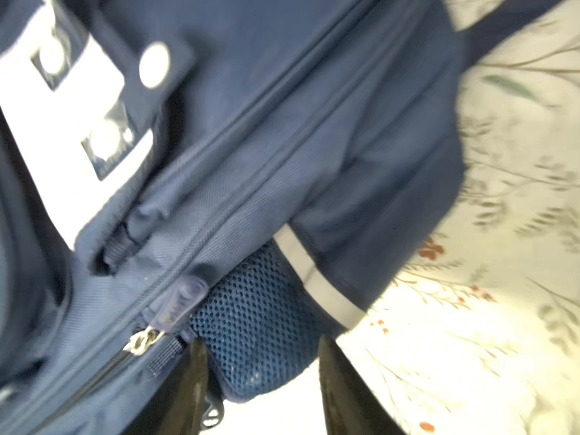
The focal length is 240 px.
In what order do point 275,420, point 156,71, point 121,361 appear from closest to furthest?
point 156,71
point 121,361
point 275,420

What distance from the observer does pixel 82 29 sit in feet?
0.33

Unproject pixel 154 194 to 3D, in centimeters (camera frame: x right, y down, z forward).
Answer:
(-5.1, -0.8, 8.7)

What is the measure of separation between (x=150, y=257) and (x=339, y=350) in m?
0.08

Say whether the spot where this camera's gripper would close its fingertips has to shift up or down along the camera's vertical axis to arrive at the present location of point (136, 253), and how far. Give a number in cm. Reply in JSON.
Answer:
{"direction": "up", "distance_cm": 3.4}

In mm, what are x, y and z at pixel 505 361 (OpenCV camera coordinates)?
(124, 79, 159)

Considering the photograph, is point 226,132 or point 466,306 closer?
point 226,132

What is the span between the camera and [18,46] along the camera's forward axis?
0.11 meters

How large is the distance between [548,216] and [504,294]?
0.163ft

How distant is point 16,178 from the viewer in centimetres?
9.9

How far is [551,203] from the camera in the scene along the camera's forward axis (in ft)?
0.53

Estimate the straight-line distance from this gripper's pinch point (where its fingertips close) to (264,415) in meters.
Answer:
0.13

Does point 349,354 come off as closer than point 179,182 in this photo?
No

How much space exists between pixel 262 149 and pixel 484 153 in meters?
0.16

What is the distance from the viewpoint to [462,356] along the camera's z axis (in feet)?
0.54

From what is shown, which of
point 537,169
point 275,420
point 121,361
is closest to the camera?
point 121,361

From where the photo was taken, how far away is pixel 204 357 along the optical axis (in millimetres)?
80

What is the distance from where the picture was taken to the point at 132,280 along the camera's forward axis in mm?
97

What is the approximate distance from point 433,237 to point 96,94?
204 millimetres

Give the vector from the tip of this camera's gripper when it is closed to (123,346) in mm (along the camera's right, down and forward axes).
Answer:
(-63, 6, 8)

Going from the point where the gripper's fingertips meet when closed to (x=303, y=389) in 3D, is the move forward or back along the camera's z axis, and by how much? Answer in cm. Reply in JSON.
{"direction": "forward", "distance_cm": 8.9}

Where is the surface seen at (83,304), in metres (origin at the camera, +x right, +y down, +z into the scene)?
(-0.093, 0.037, 0.102)

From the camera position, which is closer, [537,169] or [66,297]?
[66,297]

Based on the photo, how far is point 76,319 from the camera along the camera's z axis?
0.335 ft

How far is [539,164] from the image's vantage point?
166mm

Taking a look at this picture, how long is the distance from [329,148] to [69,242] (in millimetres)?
109

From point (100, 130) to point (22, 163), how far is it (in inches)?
2.13
